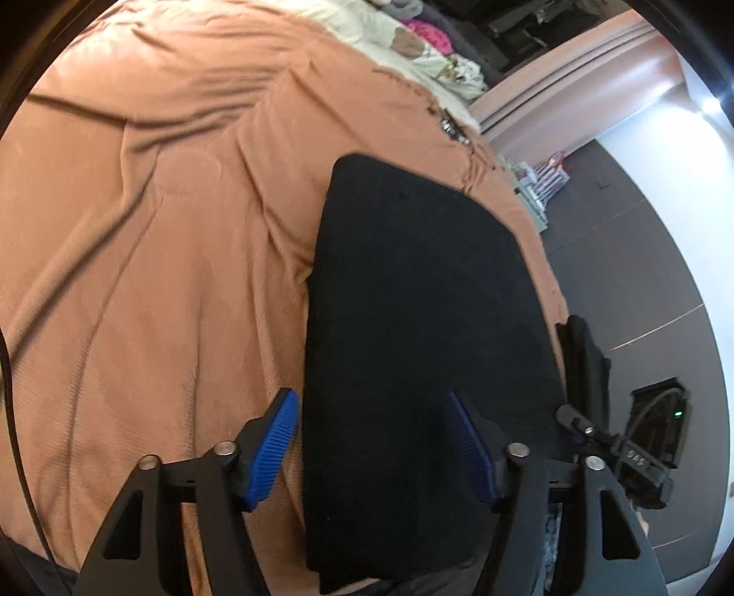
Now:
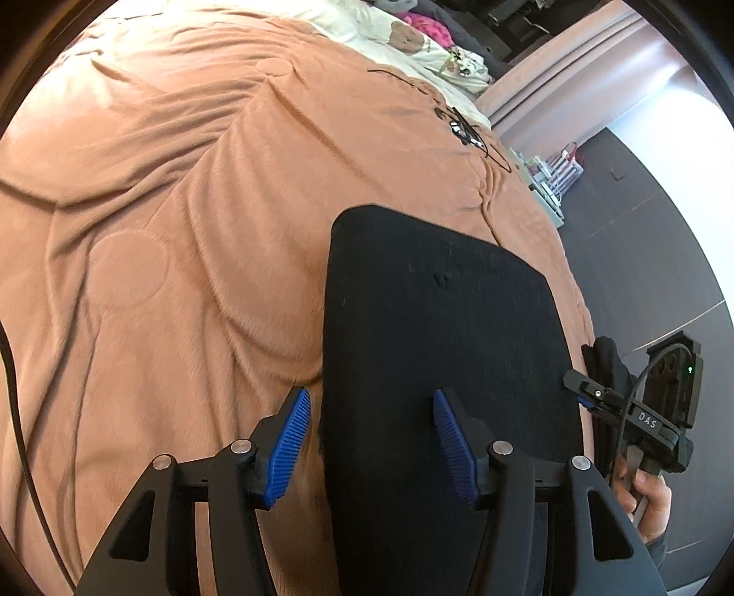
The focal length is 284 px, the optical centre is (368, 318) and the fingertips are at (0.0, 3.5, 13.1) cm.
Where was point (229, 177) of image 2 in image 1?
[266, 130]
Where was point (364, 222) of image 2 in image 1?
[362, 169]
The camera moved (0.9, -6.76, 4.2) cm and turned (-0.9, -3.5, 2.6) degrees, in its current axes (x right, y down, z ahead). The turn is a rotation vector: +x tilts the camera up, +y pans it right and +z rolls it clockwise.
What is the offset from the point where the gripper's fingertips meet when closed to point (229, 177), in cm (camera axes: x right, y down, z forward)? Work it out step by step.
In image 1: (266, 130)
Lens distortion: too large to triangulate
Depth by eye ≈ 15.5 cm
Right of the camera ≈ -9.2 cm
Down from the camera ≈ -9.4 cm
From the fingertips = (right, down, depth) − fingertips = (-9.2, -9.4, 15.5) − (0.0, 3.5, 13.1) = (-9.2, -12.9, 2.4) cm
Is that point where the fingertips would close? no
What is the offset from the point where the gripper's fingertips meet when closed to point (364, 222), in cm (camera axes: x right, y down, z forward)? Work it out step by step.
In image 1: (362, 169)
Lens distortion: too large to triangulate
Depth by eye ≈ 16.0 cm
Right of the camera ≈ -0.2 cm
Down from the camera ≈ -5.6 cm
From the fingertips = (right, down, depth) − fingertips = (-0.2, -5.6, 16.0) − (0.0, 3.5, 13.1) = (-0.2, -9.1, 2.9) cm
Is that point where the fingertips would close? no
